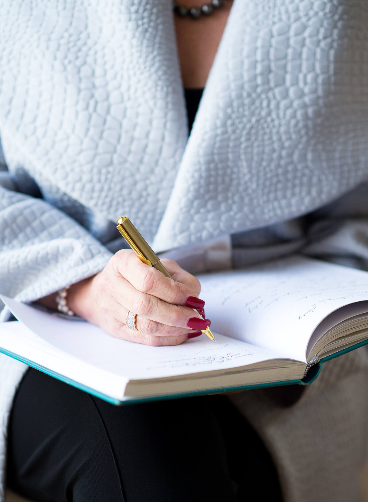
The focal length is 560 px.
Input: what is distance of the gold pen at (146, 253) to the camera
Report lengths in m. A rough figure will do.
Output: Looks like 0.47 m.
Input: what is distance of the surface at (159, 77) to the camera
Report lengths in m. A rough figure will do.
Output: Looks like 0.63 m.
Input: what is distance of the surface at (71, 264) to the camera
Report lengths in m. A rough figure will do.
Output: Looks like 0.57 m.
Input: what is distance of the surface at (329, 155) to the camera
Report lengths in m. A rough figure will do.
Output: Looks like 0.65 m.
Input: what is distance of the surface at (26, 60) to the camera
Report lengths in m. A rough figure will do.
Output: Looks like 0.64 m.
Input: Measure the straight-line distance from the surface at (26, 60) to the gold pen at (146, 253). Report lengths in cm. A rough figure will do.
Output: It comes to 31 cm.
